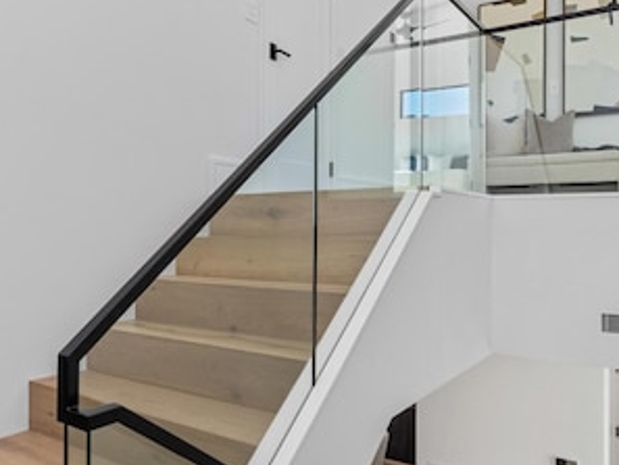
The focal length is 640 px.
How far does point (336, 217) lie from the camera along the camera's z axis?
84.9 inches

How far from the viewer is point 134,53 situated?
299 centimetres

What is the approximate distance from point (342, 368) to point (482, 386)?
4165 mm

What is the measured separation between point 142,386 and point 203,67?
230cm

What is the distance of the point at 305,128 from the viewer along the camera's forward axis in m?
2.03

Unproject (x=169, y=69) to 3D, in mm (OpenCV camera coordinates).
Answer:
(-733, -841, 3224)

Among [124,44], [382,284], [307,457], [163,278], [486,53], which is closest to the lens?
[163,278]

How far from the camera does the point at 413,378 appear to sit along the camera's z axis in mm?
2649

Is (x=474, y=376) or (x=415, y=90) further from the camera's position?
(x=474, y=376)

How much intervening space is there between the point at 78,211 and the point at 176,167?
718 millimetres

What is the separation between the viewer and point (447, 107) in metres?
3.22

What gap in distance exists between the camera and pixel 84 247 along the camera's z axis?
2.72 meters

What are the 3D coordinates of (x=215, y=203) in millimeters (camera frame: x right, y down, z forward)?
(-255, -77, 1667)

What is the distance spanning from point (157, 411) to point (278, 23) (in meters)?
3.18

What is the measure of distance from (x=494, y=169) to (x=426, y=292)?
117 cm

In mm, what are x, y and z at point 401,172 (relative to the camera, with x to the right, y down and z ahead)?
(365, -252, 2726)

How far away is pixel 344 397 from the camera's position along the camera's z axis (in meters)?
2.11

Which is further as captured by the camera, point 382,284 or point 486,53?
point 486,53

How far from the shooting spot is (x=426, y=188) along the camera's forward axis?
2845 mm

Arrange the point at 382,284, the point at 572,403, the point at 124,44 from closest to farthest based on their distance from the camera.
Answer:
the point at 382,284
the point at 124,44
the point at 572,403

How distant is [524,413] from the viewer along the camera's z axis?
567cm

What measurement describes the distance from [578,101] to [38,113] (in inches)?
123

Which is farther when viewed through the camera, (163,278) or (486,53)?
(486,53)
